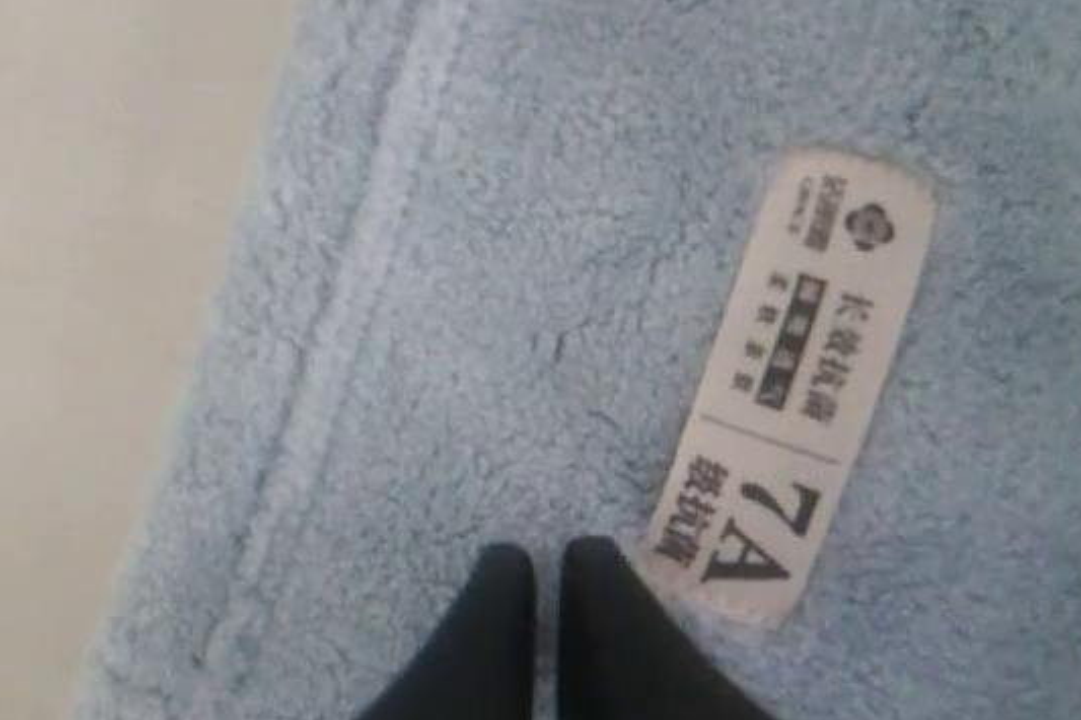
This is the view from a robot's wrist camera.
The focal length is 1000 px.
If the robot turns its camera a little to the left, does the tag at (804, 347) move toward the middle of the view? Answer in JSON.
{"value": "no"}
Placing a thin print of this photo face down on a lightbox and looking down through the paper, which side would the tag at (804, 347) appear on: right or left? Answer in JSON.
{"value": "left"}
